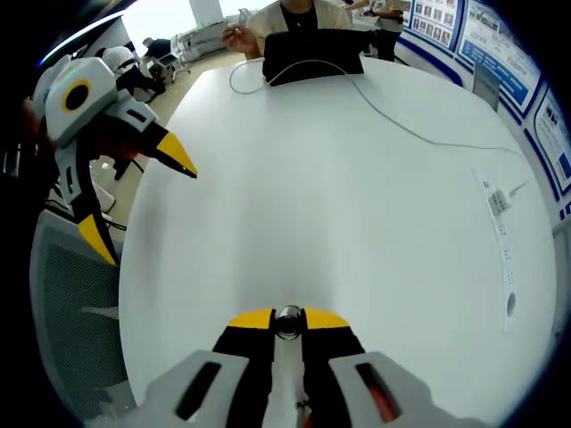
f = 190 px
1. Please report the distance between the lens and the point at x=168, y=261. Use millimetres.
181 mm
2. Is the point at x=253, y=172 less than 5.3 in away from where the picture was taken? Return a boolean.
False
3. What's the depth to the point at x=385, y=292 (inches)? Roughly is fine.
6 in
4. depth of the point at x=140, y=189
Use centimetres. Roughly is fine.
23 cm
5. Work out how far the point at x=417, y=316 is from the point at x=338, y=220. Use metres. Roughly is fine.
0.13 m
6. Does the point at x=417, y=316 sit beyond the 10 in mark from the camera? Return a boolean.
False
